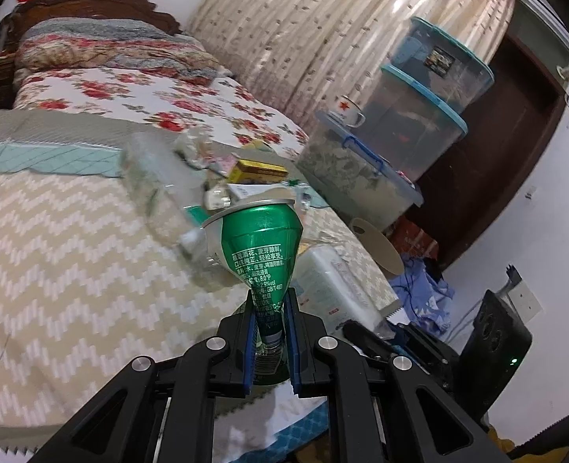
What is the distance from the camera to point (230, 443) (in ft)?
0.412

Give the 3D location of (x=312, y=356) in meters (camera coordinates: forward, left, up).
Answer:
(0.073, -0.010, -0.041)

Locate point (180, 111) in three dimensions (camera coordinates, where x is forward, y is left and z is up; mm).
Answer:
(758, 378, 445)

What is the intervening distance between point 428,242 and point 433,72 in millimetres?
967

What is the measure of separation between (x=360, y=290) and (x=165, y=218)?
0.206 m

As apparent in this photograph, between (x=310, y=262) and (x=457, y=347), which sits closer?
(x=310, y=262)

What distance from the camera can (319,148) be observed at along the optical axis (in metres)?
0.784

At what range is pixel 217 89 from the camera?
132.1cm

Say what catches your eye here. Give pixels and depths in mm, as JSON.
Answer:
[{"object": "crushed green beer can", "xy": [261, 251], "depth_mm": 103}, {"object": "star mug", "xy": [346, 110], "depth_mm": 705}]

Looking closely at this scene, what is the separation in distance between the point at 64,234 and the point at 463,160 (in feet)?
5.831

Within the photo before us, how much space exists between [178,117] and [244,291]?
71.3 centimetres

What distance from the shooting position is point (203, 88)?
124.1 cm

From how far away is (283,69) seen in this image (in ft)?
4.484

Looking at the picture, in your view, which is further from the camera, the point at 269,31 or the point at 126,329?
the point at 269,31

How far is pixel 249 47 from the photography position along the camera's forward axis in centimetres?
139.3

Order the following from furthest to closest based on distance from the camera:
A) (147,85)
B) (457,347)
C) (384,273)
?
(147,85)
(457,347)
(384,273)

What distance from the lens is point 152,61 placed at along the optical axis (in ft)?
3.255

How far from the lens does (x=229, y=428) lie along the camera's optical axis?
0.443ft
